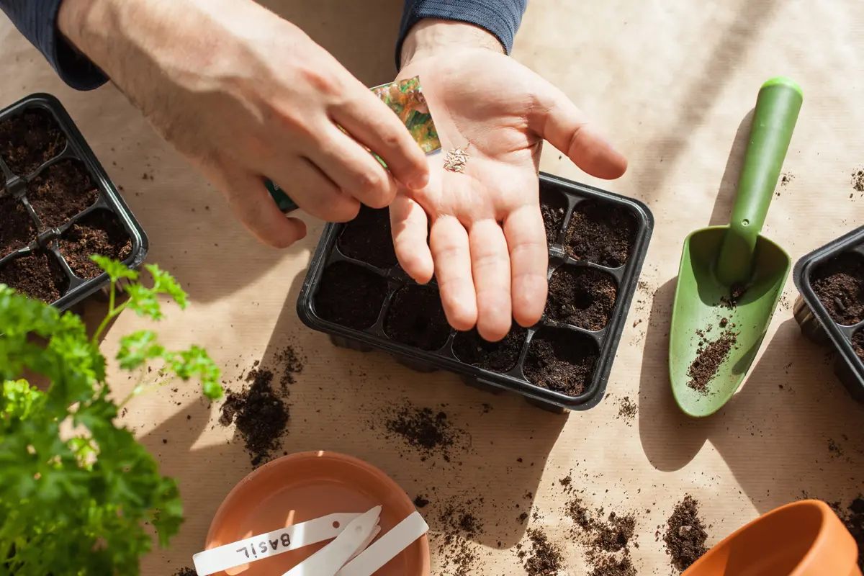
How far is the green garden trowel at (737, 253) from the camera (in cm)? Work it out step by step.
Edge pixels: (799, 89), (679, 410)
Actual span ≈ 22.6 cm
Apparent span = √((799 − 679)² + (410 − 89)²) = 343 px
Focal length ≈ 1220 px
Distance from the camera = focal length × actual span ÷ apparent span = 1220 × 22.6 ÷ 343 = 80.4 cm
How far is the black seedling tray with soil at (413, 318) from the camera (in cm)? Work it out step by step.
Edge pixels: (323, 229), (626, 319)
Actual span ≈ 20.0 cm
Apparent span = √((626 − 323)² + (319 − 229)²) = 316 px
Distance from the camera = focal length × actual span ÷ apparent span = 1220 × 20.0 ÷ 316 = 77.2 cm
